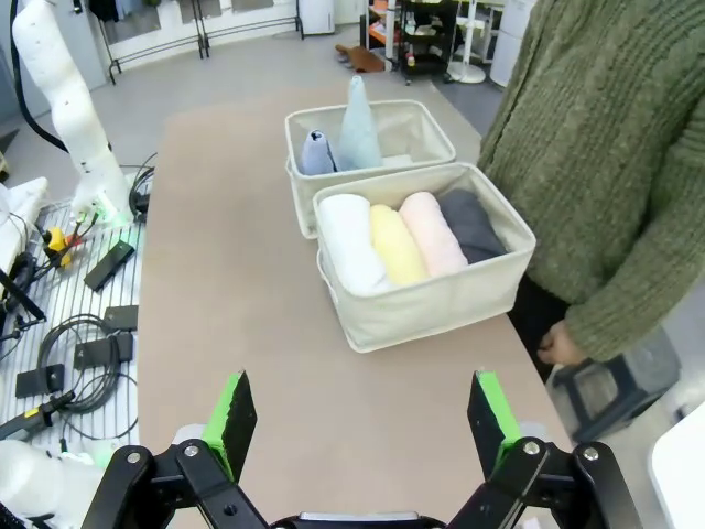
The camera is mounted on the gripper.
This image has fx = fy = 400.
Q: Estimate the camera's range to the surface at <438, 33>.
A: 113.0 in.
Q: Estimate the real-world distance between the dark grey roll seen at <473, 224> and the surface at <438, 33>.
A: 118.2 in.
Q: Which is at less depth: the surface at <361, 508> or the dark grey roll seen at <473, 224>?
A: The surface at <361, 508>.
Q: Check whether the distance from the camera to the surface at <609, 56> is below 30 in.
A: Yep.
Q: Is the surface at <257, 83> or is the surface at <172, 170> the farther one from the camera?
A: The surface at <257, 83>.
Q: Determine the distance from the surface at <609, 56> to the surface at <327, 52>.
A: 139.6 in.
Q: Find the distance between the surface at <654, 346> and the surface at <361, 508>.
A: 45.0 in.
